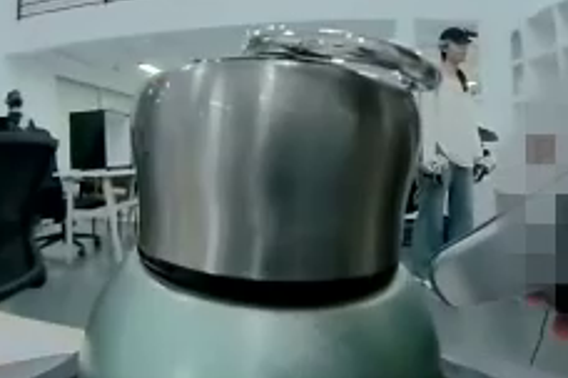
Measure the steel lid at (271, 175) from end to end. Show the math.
Actual size ≈ 6.7 cm
Edge pixels: (138, 175), (412, 175)
Size in the image = 412 − 138 = 274 px
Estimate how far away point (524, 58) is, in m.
2.374
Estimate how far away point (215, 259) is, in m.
0.083
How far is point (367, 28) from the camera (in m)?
4.052
